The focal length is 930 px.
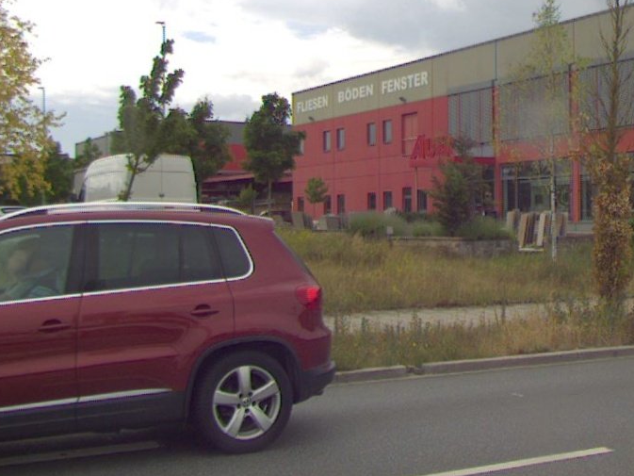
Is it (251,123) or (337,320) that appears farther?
(251,123)

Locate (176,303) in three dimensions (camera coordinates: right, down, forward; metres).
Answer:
(-0.88, 0.40, 6.20)

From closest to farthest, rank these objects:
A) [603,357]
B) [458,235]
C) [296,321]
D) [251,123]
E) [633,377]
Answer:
[296,321]
[633,377]
[603,357]
[458,235]
[251,123]

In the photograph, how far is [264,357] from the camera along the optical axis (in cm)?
646

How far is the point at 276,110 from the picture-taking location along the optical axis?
36.6m

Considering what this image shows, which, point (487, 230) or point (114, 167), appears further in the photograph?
point (487, 230)

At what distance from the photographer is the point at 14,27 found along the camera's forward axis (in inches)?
583

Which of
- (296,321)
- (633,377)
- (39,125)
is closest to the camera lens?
(296,321)

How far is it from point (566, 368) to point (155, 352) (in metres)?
5.01

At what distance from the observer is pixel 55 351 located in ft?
19.5

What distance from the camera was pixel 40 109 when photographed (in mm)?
15947

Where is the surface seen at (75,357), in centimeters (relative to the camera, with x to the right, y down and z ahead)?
(-145, 70, 596)

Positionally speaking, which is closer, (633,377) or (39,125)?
(633,377)

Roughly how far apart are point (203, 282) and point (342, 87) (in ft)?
213

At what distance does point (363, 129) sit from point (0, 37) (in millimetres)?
53443

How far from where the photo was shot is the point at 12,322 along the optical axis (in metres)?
5.86

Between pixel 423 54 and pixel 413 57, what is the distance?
1.36m

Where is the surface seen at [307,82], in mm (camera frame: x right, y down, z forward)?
(-625, -12062, 75147)

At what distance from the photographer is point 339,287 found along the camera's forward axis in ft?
22.2

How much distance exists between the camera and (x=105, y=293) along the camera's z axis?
6.05m

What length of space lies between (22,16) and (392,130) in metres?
50.0

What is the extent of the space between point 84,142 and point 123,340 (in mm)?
56696

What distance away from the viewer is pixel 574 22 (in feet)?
158
